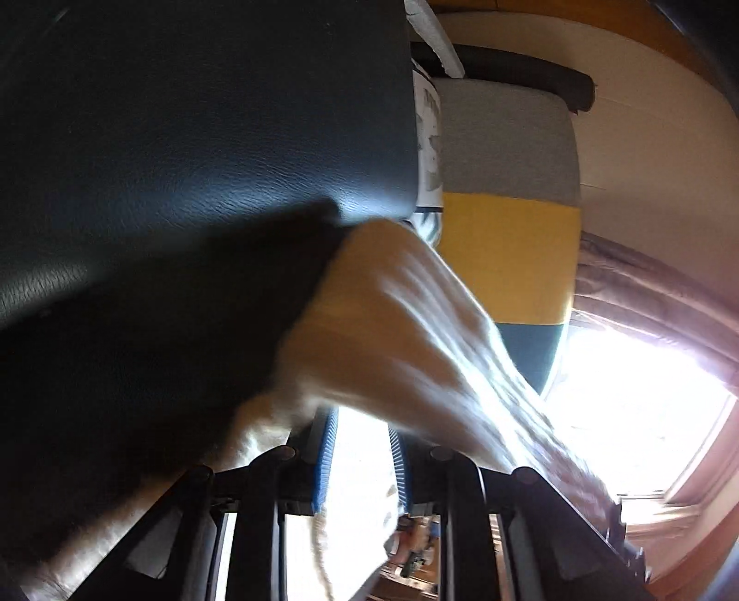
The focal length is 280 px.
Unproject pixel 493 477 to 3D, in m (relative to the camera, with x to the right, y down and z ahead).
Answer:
(0.038, 0.046, 0.068)

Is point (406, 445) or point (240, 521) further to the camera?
point (406, 445)

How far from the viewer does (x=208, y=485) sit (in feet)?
0.197

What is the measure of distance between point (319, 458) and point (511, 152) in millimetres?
863

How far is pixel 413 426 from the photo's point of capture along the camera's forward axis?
95mm

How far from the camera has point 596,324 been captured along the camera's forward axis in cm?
86.2

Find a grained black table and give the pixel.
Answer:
[184,139]

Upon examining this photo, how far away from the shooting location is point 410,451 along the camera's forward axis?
0.082 meters

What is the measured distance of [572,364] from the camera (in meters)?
1.032

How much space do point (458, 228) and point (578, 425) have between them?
1.244 meters

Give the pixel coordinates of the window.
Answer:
(647, 426)

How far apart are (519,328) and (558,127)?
2.164 feet

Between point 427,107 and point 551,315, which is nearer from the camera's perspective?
point 427,107

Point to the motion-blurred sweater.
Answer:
(416, 333)

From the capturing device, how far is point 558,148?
574 millimetres

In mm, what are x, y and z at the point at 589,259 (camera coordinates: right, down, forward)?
(809, -223, 766)

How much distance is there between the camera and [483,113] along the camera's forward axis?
593 mm

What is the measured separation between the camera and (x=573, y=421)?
3.660 ft

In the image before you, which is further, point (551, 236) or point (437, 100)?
point (551, 236)

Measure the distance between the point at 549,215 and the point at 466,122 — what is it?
357 mm
